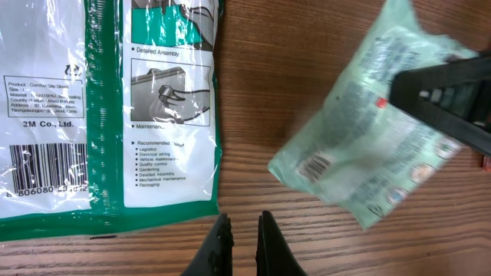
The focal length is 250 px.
* **the barcode at (48, 164) lateral offset from jaws:** Left 115 mm.
* **fingertip plane to the barcode at (48, 164):** 52 mm.
* **the wipes pack at (364, 153) left or right of hand:** Right.
* **the wipes pack at (364, 153) forward distance from tips along the gripper's axis:** 64 mm.
